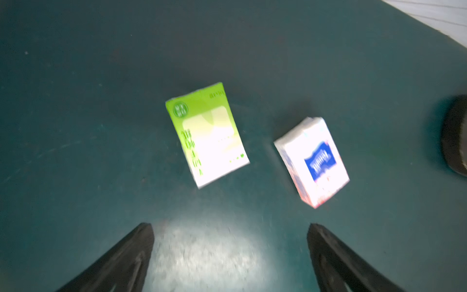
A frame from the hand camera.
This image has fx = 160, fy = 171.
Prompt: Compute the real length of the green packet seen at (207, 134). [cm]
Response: Probably 7.2 cm.

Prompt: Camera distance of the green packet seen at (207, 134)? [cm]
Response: Maybe 14.0 cm.

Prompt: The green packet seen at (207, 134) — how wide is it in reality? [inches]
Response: Something like 2.0 in.

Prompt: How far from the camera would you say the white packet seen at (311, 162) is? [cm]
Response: Its depth is about 16.4 cm.

